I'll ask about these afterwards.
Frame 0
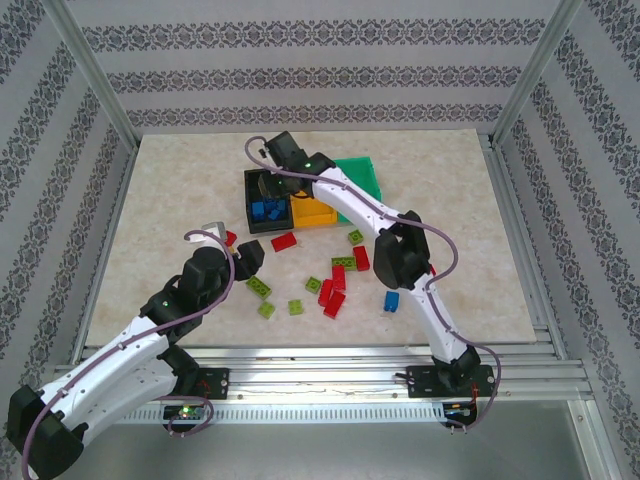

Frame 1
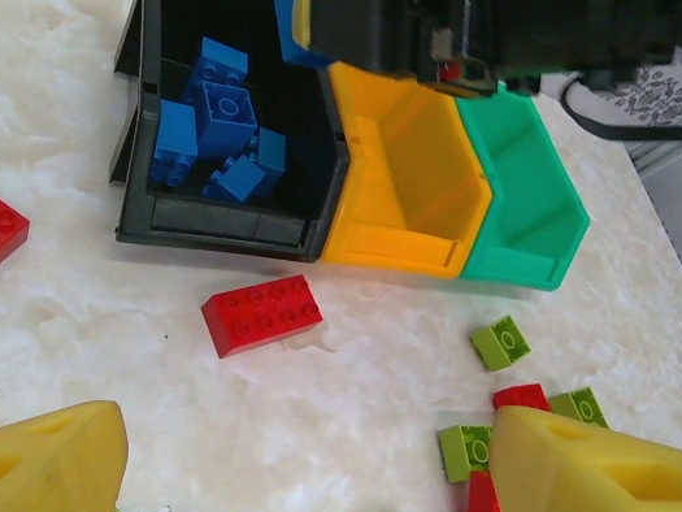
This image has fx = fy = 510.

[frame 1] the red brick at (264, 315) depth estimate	0.29 m
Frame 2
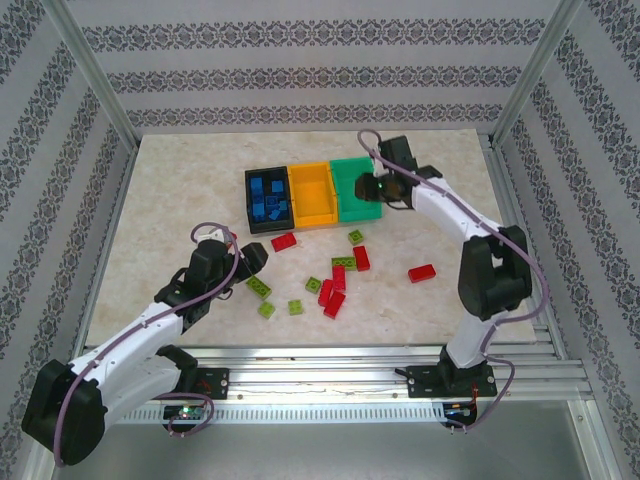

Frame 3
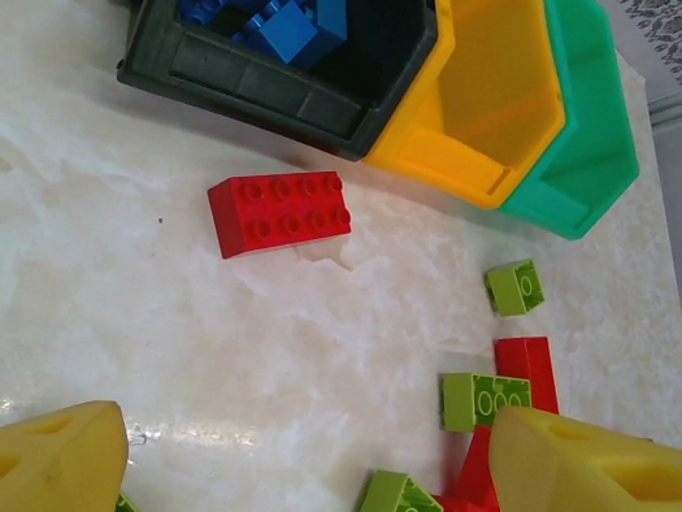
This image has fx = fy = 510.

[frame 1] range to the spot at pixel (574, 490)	0.07 m
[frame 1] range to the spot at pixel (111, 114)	0.32 m
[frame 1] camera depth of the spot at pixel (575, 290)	0.53 m
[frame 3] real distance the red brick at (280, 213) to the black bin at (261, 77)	0.06 m
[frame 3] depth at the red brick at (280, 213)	0.22 m
